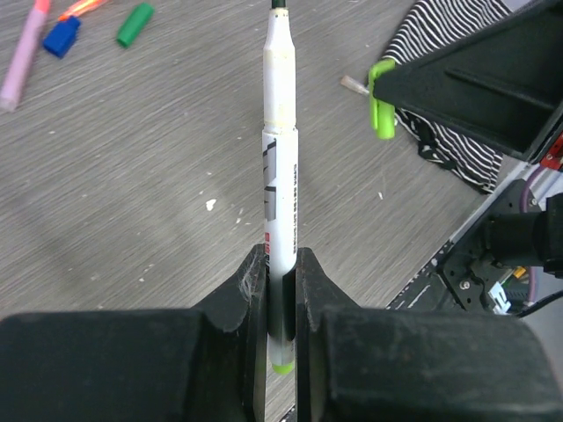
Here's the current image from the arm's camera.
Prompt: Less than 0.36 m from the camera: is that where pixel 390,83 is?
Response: yes

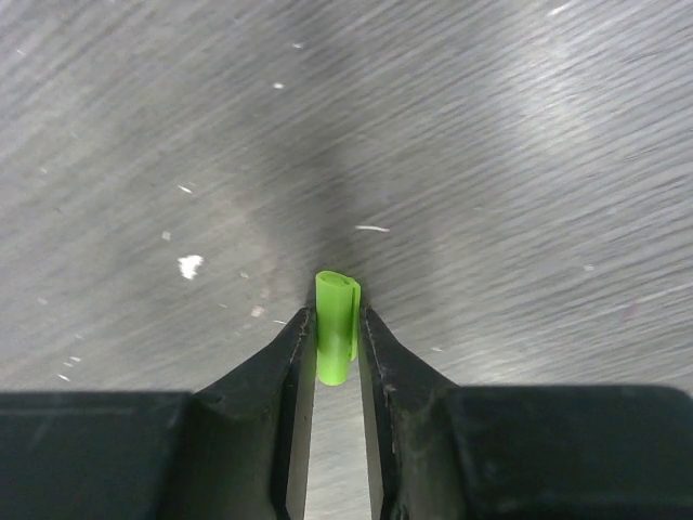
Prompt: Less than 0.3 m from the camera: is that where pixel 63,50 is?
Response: yes

